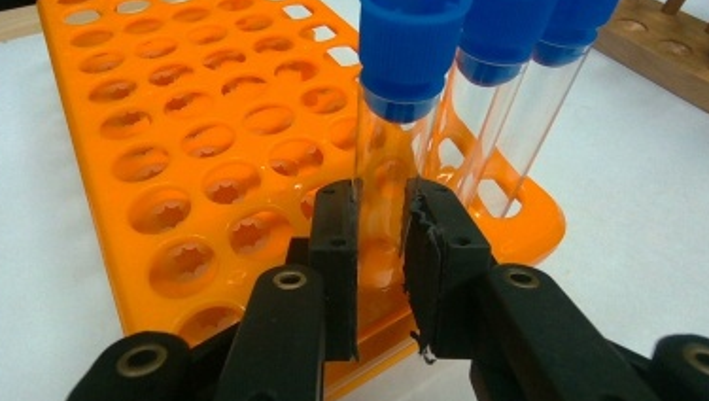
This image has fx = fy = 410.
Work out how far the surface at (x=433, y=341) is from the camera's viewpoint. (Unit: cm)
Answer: approximately 8.0 centimeters
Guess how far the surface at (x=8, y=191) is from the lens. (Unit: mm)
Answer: approximately 182 millimeters
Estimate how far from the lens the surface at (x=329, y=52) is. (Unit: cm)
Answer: approximately 18.0 centimeters
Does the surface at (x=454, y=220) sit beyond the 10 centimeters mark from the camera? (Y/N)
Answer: N
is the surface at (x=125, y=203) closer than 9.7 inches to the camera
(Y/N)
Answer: Y
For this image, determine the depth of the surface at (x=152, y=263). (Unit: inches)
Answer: approximately 4.2 inches
